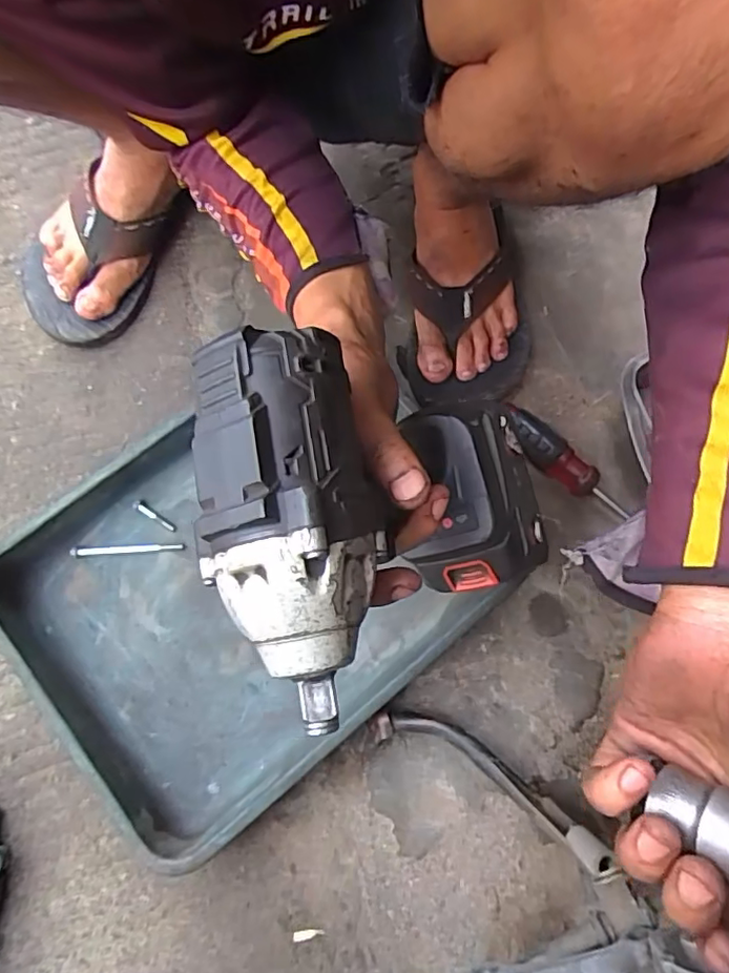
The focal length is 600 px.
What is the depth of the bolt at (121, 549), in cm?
49.5
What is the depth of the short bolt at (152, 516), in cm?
50.3
